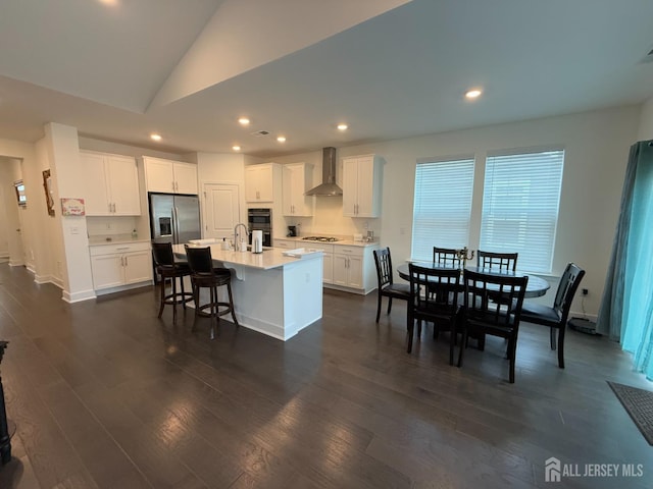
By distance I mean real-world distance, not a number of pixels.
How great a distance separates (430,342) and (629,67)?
320cm

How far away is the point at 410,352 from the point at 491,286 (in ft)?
3.52

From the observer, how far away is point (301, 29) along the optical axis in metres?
2.12

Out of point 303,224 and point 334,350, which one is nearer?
point 334,350

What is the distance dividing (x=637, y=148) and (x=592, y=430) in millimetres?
2952

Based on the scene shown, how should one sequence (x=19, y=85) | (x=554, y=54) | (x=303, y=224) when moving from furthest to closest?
(x=303, y=224) > (x=19, y=85) > (x=554, y=54)

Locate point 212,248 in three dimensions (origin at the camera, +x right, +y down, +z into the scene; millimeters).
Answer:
(-1662, 52, 3865)

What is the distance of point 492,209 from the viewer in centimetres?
411

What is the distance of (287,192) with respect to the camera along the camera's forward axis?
588 centimetres

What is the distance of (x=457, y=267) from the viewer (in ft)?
11.1

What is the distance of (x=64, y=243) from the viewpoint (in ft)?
13.8

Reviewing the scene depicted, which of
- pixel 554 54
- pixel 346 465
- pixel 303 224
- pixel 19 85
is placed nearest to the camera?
pixel 346 465

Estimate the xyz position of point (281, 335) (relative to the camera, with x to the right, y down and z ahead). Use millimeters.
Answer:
(-526, 1058, 3064)

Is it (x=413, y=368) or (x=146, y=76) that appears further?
(x=146, y=76)

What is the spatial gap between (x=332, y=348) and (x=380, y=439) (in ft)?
3.87

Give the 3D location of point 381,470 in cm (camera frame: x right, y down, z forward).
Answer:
(31, 130, 152)

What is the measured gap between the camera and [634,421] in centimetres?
189

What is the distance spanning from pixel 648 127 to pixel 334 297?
175 inches

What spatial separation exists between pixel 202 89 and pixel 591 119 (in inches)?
188

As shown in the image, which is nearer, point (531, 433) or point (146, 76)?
point (531, 433)

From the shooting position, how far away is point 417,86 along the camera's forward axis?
2.75m

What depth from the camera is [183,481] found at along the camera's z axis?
1.44m

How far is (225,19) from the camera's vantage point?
103 inches
